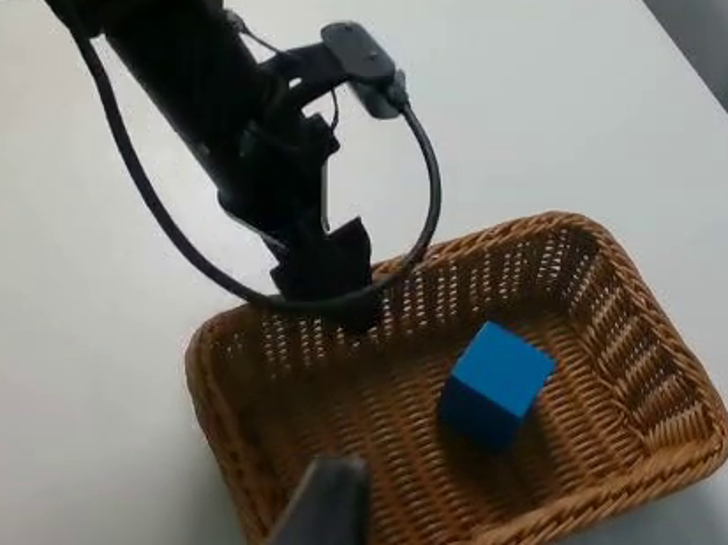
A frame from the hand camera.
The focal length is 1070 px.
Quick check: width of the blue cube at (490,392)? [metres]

Looks like 0.051 metres.

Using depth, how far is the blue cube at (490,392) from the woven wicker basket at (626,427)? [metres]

It comes to 0.120 metres.

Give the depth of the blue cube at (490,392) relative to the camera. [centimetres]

It's 63.4 centimetres away.

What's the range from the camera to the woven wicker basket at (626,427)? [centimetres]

Its depth is about 70.2 centimetres.

